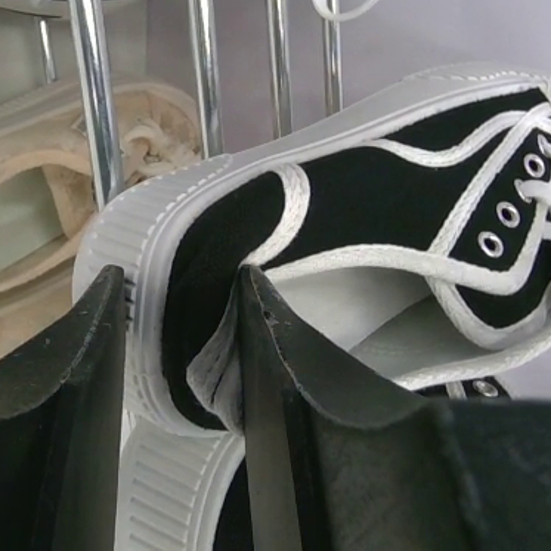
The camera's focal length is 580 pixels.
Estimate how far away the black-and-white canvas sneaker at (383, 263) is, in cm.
18.5
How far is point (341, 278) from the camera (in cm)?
18.3
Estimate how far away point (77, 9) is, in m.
0.167
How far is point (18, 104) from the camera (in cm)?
32.1
